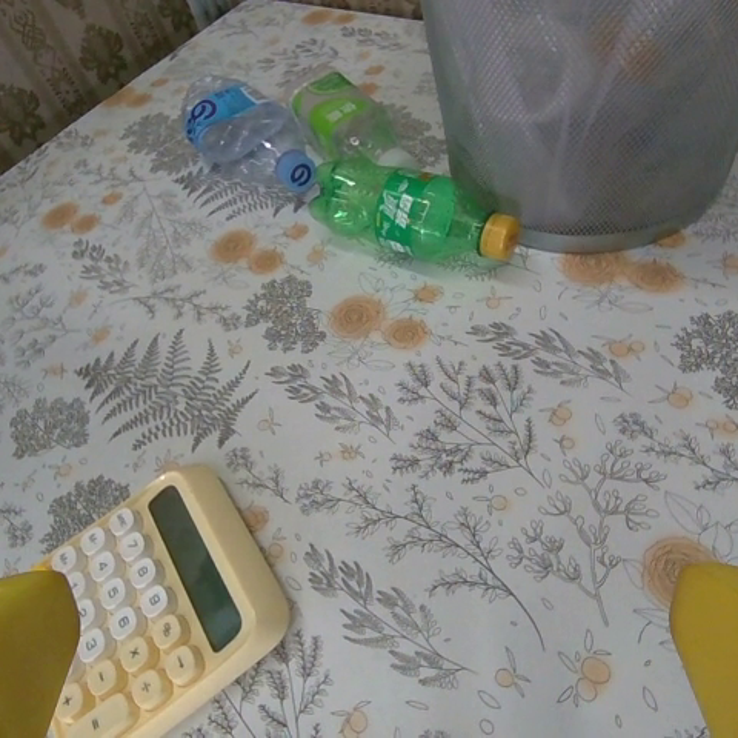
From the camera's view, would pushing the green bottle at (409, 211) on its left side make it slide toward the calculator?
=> No.
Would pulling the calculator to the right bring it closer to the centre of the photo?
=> Yes.
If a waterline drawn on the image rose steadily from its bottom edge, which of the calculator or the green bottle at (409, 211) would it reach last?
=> The green bottle.
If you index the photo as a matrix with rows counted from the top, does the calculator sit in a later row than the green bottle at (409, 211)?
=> Yes.
